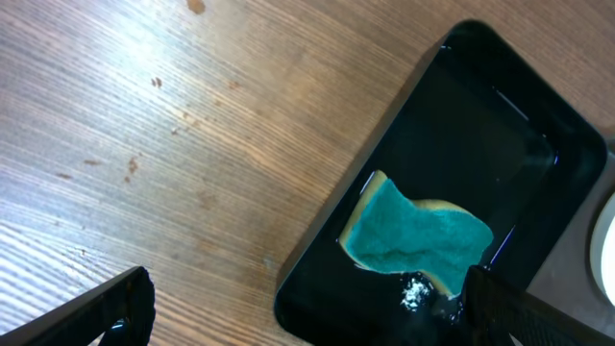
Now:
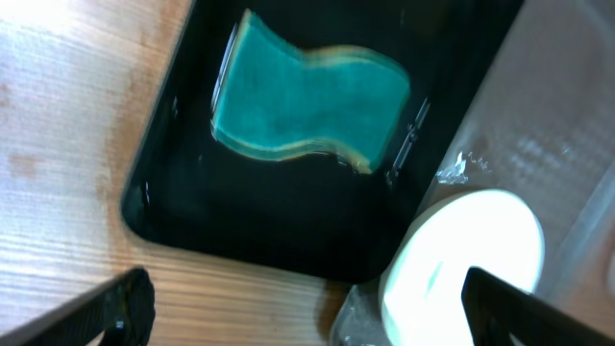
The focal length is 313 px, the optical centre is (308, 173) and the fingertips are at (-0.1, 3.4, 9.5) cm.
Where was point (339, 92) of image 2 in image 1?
[439, 236]
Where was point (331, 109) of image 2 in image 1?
[430, 247]
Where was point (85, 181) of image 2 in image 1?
[237, 268]
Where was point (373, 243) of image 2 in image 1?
out of view
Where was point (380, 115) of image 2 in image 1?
[465, 259]
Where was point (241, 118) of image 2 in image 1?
[366, 246]
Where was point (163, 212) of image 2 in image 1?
[288, 305]
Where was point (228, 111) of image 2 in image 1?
[358, 238]
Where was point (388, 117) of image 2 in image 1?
[471, 262]
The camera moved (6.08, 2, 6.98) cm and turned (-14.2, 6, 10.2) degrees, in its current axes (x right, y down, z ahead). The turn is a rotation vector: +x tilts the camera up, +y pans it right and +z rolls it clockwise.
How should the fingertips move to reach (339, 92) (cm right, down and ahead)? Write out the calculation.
In image 1: (439, 236)
Lens distortion: small
Without the rotation = (439, 236) rotated by (14.2, -6, -10.2) degrees = (403, 137)
Parallax in x = 403 − 339 = 64 px
Pixels from centre = 403 − 308 = 95 px
Depth = (focal length × move right − pixels from centre × move ahead) / parallax = (313 × 6.08 − 95 × 6.98) / 64 = (1903.04 − 663.1) / 64 = 1239.94 / 64 = 19.4 cm
Right of the camera = (x − centre x) × depth / focal length = (339 − 308) × 19.4 / 313 = 1.9 cm
Down from the camera = (y − centre y) × depth / focal length = (92 − 173) × 19.4 / 313 = -5.0 cm
Offset = (right, down, depth) − fingertips = (1.9, -5.0, 19.4) − (-0.1, 3.4, 9.5) = (2.0, -8.4, 9.9) cm
Between the fingers? no
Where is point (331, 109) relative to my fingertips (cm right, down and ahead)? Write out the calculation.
In image 1: (430, 247)
Lens distortion: small
Without the rotation = (430, 247) rotated by (14.2, -6, -10.2) degrees = (396, 149)
Parallax in x = 396 − 331 = 65 px
Pixels from centre = 396 − 308 = 88 px
Depth = (focal length × move right − pixels from centre × move ahead) / parallax = (313 × 6.08 − 88 × 6.98) / 65 = (1903.04 − 614.24) / 65 = 1288.8 / 65 = 19.8 cm
Right of the camera = (x − centre x) × depth / focal length = (331 − 308) × 19.8 / 313 = 1.5 cm
Down from the camera = (y − centre y) × depth / focal length = (109 − 173) × 19.8 / 313 = -4.0 cm
Offset = (right, down, depth) − fingertips = (1.5, -4.0, 19.8) − (-0.1, 3.4, 9.5) = (1.6, -7.4, 10.3) cm
Between the fingers? no
